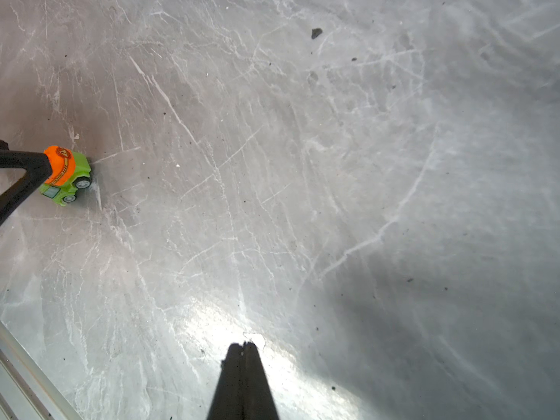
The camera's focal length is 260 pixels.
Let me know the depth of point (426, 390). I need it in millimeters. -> 130 millimeters
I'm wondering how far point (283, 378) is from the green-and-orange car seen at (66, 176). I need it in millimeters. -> 218 millimeters
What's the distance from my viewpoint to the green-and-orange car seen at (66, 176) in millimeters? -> 191 millimeters
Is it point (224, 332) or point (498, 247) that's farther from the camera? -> point (224, 332)
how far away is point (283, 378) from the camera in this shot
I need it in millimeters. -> 147 millimeters
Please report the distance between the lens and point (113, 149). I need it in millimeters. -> 212 millimeters
